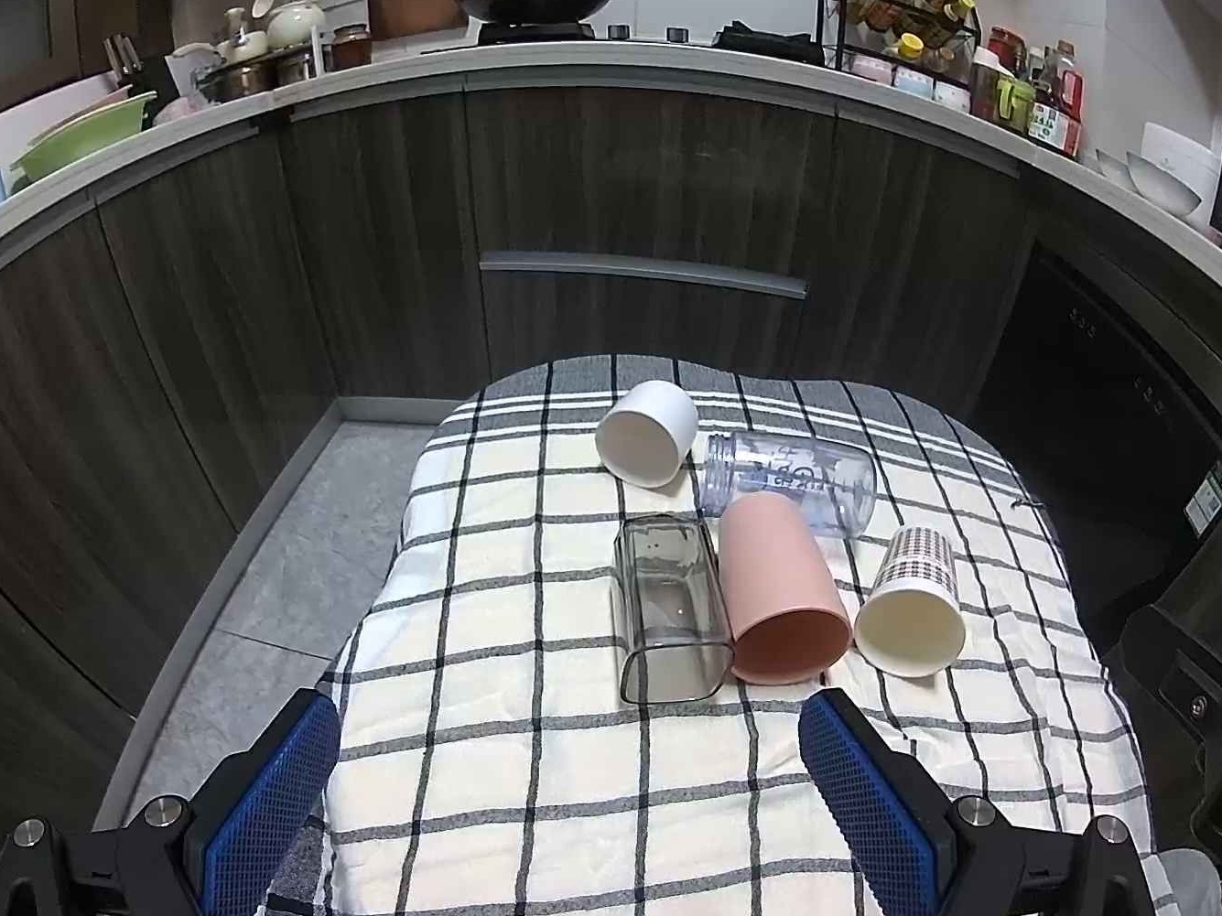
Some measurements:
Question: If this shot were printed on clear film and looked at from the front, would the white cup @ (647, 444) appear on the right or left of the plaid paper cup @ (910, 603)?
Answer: left

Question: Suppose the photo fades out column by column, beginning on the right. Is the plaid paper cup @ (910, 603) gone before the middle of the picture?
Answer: yes

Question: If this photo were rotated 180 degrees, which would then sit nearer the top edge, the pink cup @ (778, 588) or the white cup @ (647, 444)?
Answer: the pink cup

